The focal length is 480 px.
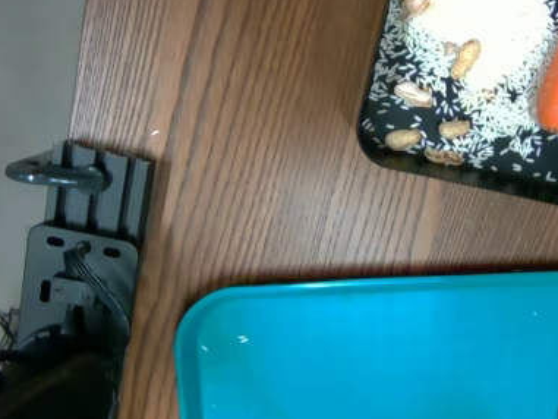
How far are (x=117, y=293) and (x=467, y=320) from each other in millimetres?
257

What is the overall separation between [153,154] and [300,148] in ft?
0.33

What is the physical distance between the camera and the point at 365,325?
0.36 metres

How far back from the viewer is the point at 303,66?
0.32m

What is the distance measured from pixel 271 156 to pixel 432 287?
0.15 metres

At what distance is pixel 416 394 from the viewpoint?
37.2 cm

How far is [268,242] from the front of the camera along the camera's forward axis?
348mm

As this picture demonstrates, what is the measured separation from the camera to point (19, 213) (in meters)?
1.19

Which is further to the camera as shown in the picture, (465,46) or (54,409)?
(465,46)

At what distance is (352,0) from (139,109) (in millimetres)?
158

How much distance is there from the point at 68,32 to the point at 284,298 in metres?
0.98

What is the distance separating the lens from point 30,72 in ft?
3.67

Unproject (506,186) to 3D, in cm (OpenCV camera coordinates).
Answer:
(16.5, -1.7, 32.8)

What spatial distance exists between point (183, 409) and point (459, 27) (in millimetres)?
339

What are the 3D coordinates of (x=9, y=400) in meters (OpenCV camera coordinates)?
(-0.040, 0.029, 0.076)

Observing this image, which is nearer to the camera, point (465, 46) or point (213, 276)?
point (465, 46)

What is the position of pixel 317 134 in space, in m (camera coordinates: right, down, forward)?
(0.027, -0.052, 0.330)

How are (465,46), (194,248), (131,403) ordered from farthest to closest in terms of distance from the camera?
1. (131,403)
2. (194,248)
3. (465,46)

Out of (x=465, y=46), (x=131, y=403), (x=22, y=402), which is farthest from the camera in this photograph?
(x=131, y=403)

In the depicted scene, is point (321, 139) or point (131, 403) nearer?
point (321, 139)

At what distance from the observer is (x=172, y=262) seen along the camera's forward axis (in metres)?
0.35

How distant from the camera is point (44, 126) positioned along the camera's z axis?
1.14 m

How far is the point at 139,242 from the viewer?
1.080ft
